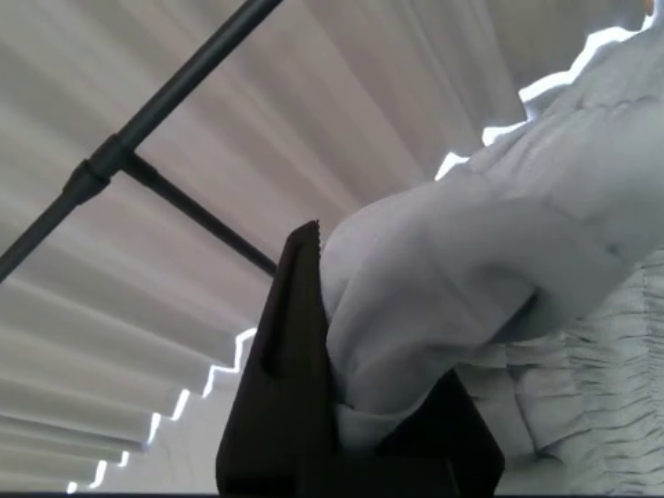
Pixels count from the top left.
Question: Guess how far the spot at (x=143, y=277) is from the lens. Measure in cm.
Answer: roughly 137.1 cm

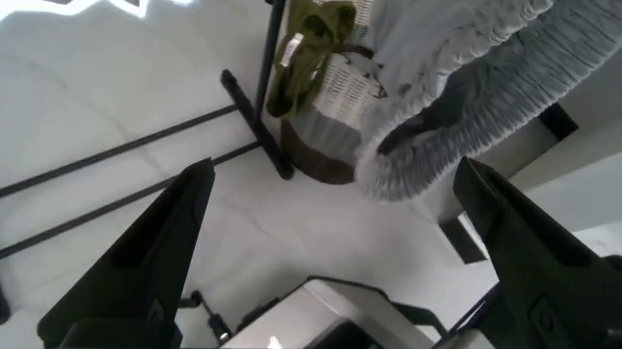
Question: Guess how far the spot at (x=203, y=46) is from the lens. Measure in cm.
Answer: roughly 108.0 cm

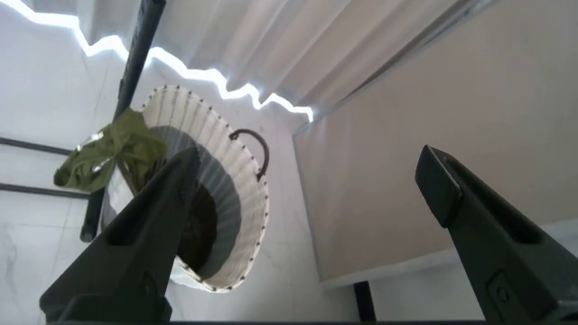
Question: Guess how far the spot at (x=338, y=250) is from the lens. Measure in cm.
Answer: roughly 129.8 cm

